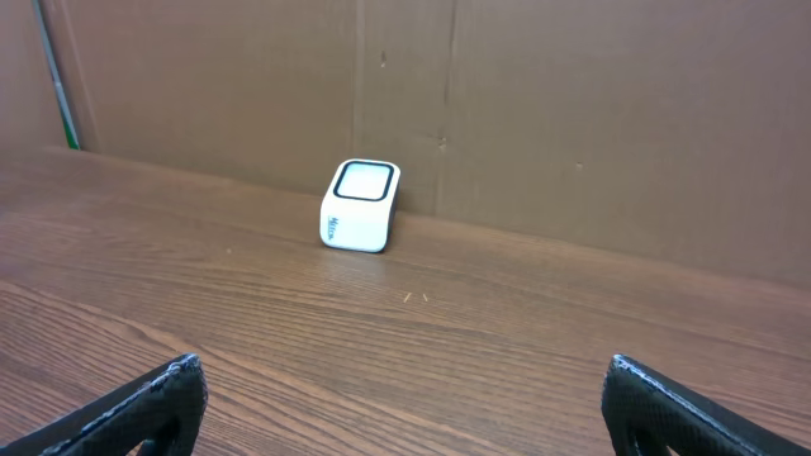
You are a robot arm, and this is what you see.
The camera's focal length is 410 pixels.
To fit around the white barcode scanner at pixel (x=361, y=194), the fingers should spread 9.3 cm.
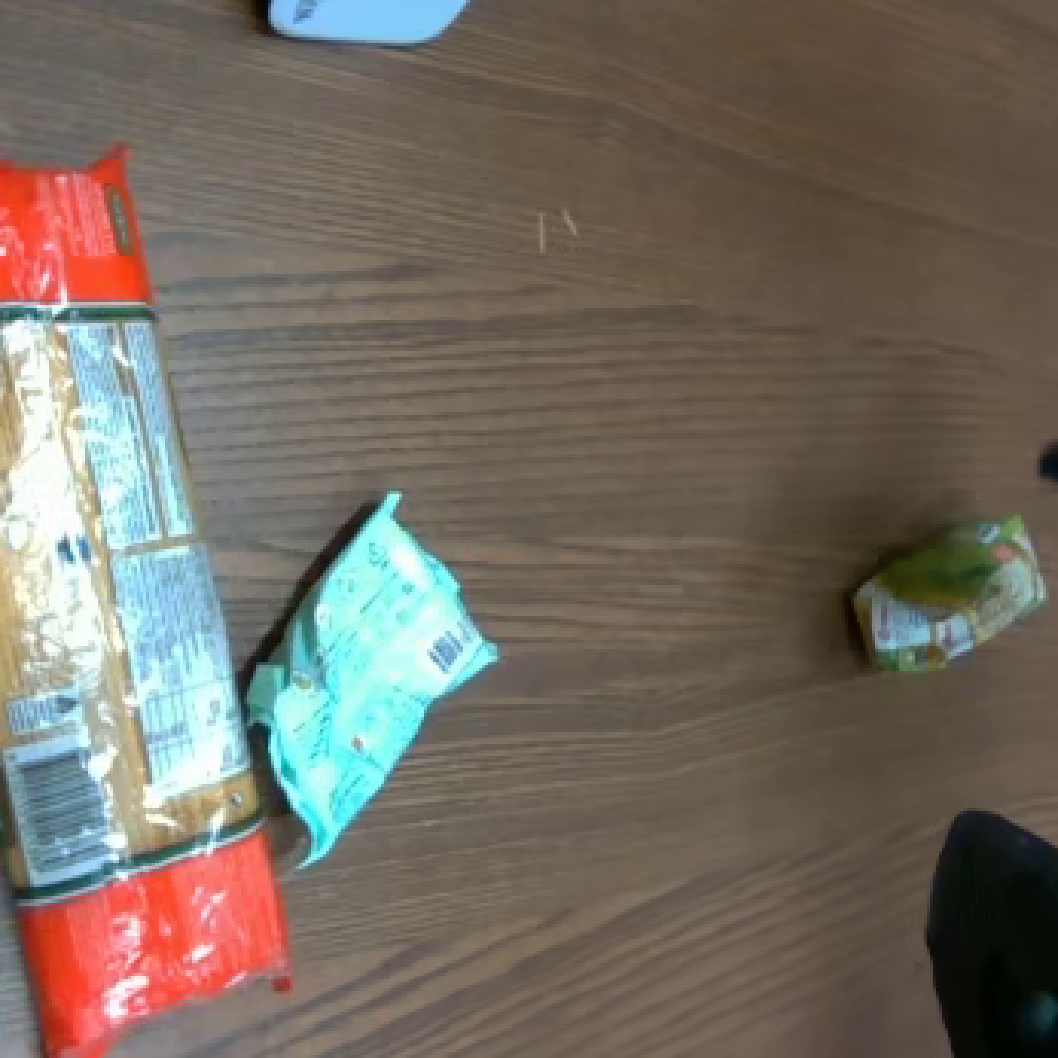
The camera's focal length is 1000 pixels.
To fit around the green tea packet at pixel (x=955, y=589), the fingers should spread 5.9 cm.
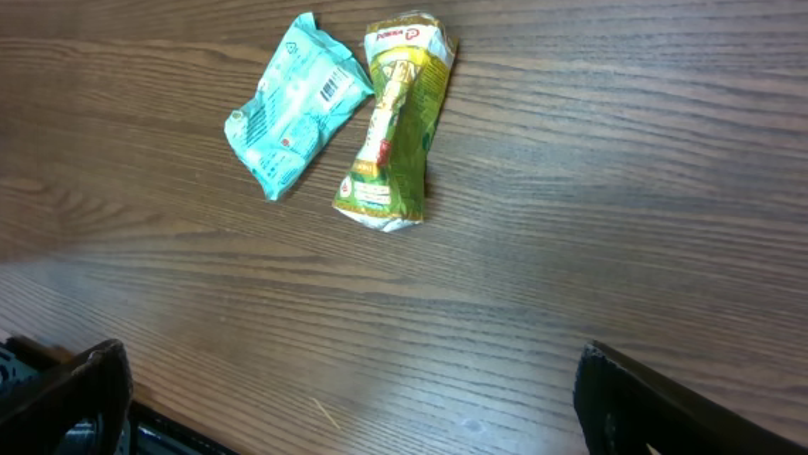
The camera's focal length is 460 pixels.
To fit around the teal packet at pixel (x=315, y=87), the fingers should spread 7.2 cm.
